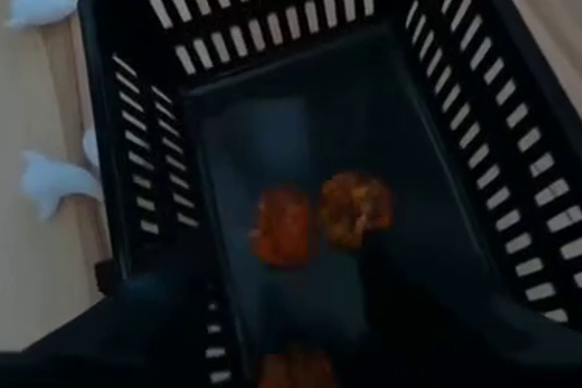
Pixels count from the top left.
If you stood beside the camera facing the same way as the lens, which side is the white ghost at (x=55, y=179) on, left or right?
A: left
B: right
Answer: A
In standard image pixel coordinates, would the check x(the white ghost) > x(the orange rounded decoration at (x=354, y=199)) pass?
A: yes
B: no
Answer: B
